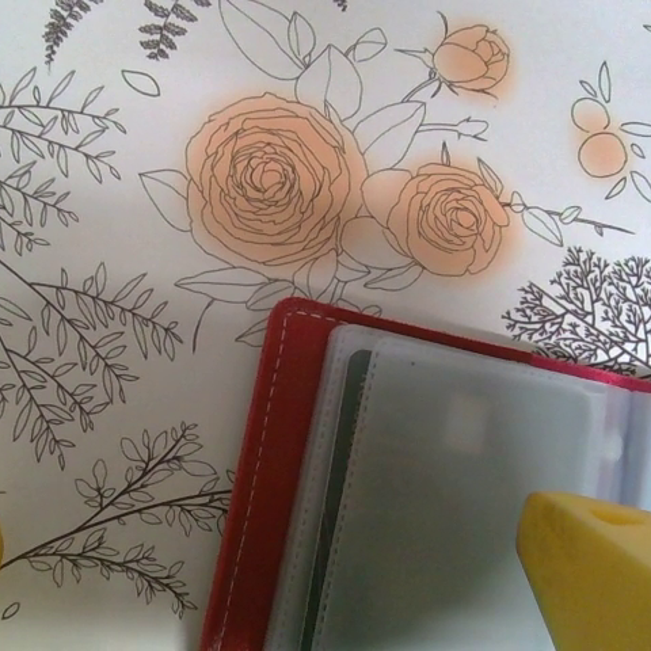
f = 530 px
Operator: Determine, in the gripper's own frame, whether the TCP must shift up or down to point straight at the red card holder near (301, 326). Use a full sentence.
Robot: In the gripper's frame, the vertical direction toward the red card holder near (301, 326) is up.
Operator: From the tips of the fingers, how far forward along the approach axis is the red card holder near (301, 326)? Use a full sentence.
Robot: The fingertips would draw even with the red card holder near (301, 326) after a forward move of 28 millimeters.
